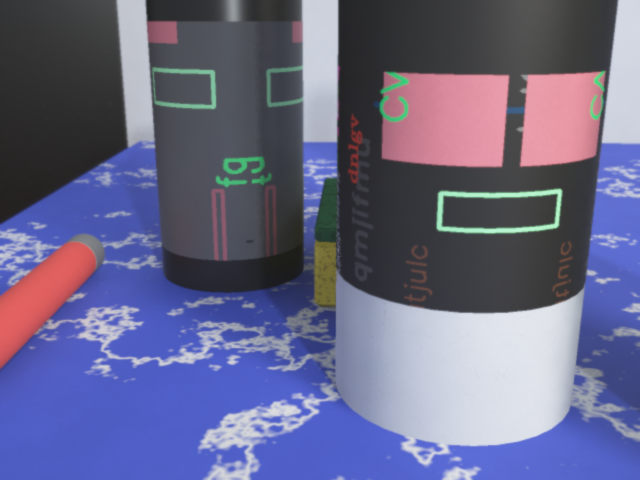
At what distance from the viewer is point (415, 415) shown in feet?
0.661

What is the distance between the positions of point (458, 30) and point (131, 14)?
0.576m

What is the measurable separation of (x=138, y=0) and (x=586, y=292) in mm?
525

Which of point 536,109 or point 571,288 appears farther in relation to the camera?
point 571,288

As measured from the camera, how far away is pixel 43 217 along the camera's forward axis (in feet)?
1.423

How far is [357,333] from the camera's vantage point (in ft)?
0.687

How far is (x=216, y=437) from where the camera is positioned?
20.4 centimetres

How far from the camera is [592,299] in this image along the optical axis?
1.004 ft

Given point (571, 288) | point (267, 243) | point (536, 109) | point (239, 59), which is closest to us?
point (536, 109)

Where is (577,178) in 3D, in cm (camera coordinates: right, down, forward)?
(6.7, -1.6, 18.6)

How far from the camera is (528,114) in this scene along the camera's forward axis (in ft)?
0.571

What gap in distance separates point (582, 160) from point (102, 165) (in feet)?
1.565

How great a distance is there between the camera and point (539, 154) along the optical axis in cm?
17.8

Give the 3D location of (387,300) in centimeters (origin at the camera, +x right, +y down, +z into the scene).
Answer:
(1.9, 1.7, 19.7)

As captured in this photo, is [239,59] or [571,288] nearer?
[571,288]

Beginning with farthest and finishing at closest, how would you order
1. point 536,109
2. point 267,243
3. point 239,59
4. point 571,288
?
point 267,243, point 239,59, point 571,288, point 536,109

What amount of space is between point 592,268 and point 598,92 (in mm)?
179

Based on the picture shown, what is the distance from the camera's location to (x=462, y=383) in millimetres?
195

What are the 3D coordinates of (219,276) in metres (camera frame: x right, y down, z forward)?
(-0.044, 0.016, 0.311)

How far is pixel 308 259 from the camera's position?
35.7 centimetres

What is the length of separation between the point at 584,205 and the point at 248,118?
0.148 metres

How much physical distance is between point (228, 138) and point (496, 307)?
0.147 metres

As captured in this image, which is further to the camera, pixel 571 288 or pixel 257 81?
pixel 257 81
